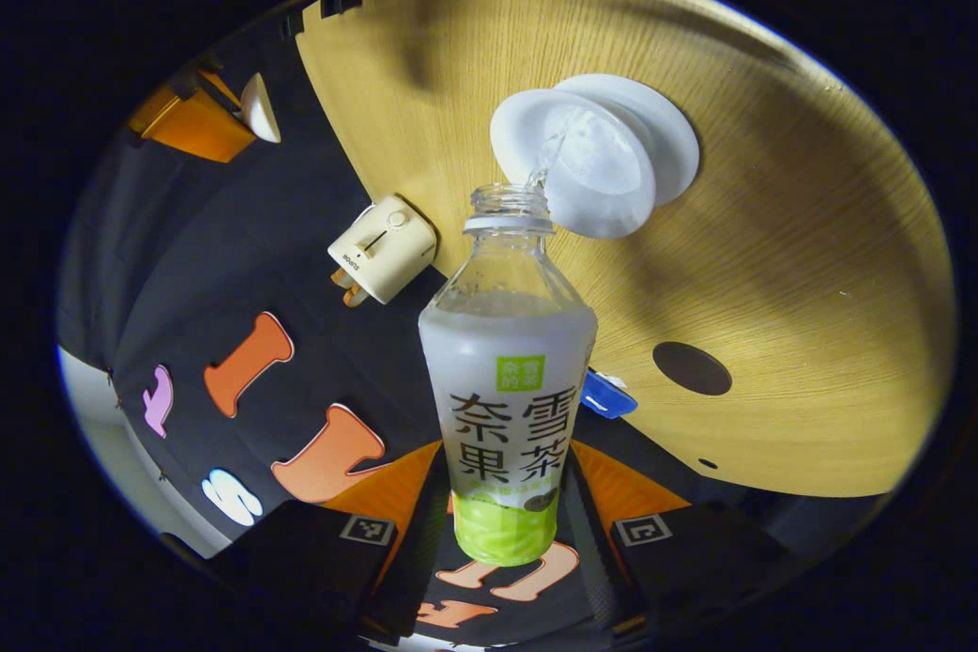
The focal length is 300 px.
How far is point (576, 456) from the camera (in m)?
0.117
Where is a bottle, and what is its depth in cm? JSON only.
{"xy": [506, 317], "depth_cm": 8.0}
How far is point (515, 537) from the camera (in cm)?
10.2
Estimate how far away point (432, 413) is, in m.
0.600
